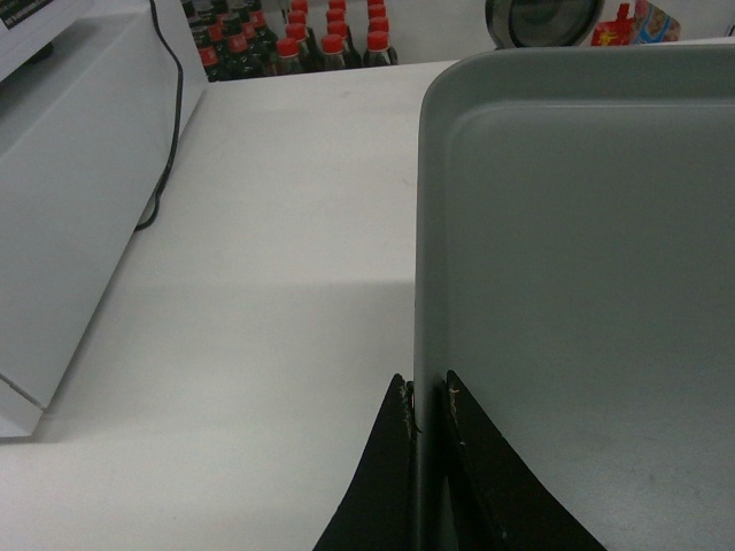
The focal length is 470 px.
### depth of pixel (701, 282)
12.0 cm.

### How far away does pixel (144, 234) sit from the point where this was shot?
36.0 cm.

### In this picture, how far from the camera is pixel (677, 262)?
12.4 cm.

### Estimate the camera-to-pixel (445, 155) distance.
14.7 cm.

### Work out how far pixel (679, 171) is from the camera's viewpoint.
14.3 cm.

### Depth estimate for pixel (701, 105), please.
15.9 cm.

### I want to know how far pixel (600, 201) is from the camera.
13.6 cm.

